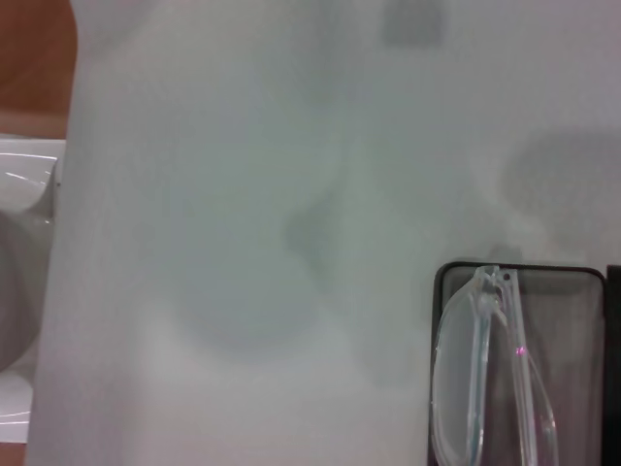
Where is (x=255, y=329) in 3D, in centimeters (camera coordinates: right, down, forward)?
(-2.7, 4.1, 25.7)

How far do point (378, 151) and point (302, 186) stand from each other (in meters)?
0.04

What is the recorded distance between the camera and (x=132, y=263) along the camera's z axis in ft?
0.86

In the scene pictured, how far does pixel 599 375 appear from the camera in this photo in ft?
0.81

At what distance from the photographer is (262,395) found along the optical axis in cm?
25.5

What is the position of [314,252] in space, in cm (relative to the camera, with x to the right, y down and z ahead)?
(-0.1, 0.8, 25.8)

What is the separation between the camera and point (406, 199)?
0.851ft

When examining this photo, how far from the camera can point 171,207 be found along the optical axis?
0.26 metres

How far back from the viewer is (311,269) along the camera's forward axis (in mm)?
258

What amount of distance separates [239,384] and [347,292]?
0.06 m

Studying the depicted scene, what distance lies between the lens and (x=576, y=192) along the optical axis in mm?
259

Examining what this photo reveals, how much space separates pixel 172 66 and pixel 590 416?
0.23 meters

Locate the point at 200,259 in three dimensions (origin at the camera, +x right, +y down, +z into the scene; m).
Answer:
(-0.052, 0.011, 0.260)

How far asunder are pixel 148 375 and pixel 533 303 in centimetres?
16.8

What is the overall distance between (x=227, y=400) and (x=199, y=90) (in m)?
0.14

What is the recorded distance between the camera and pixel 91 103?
0.874ft

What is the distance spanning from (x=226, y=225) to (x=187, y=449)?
0.10 meters

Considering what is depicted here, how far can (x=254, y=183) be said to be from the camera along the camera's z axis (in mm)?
262
